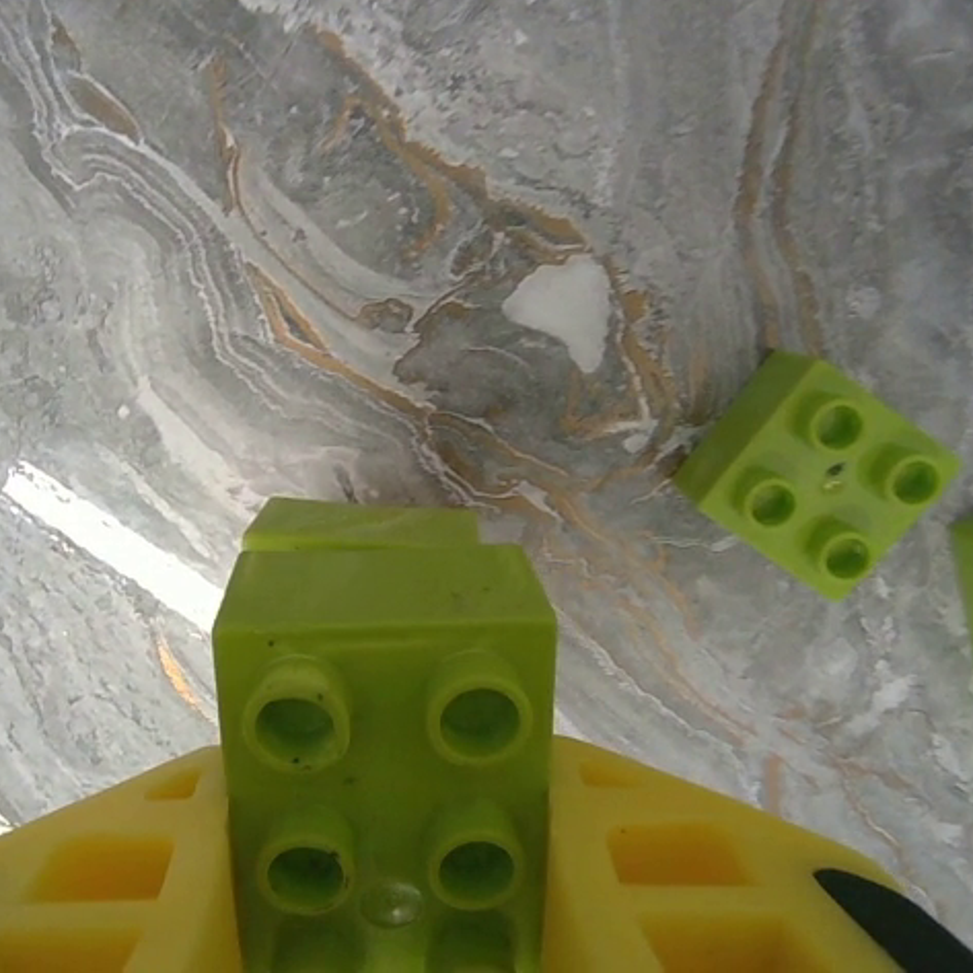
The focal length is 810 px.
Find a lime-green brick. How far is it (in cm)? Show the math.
Pixel: (811, 470)
Edges: (729, 409), (899, 536)
Size in the image = sqrt((899 - 729)^2 + (536 - 409)^2) = 212 px
Physical size: about 3.5 cm
Depth = focal length * physical size / size in the image = 810 * 3.5 / 212 = 13.4 cm
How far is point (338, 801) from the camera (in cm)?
7.6
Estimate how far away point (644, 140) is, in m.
0.142
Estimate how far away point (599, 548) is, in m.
0.162
